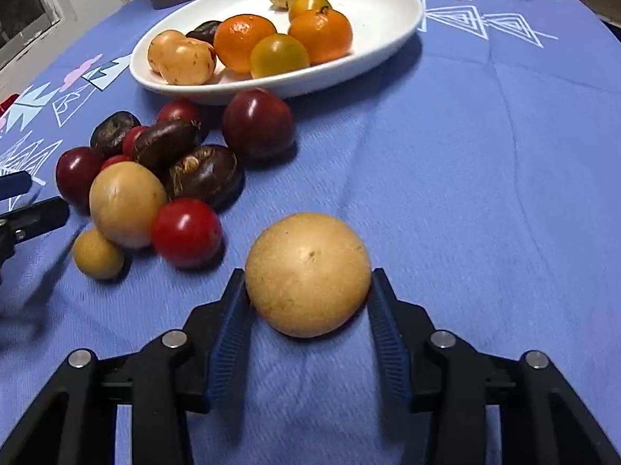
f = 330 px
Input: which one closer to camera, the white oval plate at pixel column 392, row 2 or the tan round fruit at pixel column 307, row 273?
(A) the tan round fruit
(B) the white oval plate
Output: (A) the tan round fruit
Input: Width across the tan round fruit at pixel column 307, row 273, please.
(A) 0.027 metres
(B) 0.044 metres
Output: (B) 0.044 metres
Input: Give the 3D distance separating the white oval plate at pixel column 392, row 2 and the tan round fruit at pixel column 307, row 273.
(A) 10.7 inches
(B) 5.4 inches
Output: (A) 10.7 inches
